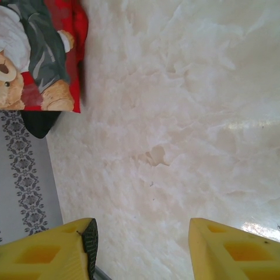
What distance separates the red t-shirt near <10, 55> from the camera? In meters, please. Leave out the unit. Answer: 0.357
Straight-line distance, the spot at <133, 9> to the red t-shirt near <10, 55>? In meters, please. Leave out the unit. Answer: 0.209
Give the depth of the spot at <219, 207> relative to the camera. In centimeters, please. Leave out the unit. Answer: 23.3
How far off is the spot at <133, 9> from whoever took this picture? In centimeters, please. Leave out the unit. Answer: 28.5
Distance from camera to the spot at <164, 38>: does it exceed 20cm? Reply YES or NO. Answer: YES
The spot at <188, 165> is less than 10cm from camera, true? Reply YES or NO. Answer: NO
